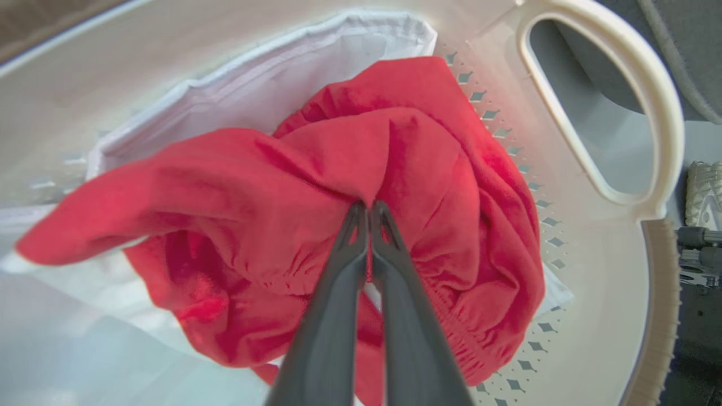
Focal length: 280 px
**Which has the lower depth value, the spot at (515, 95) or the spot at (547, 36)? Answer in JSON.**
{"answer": "spot at (515, 95)"}

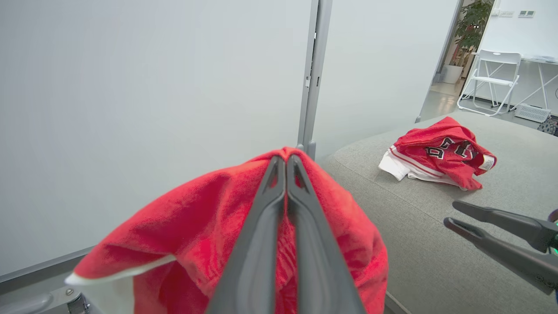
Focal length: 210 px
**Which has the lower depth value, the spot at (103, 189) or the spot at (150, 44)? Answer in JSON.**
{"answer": "spot at (150, 44)"}

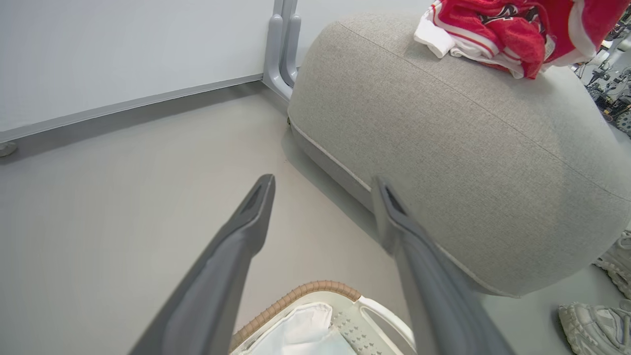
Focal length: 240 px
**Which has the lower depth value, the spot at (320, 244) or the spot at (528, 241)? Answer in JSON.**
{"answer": "spot at (528, 241)"}

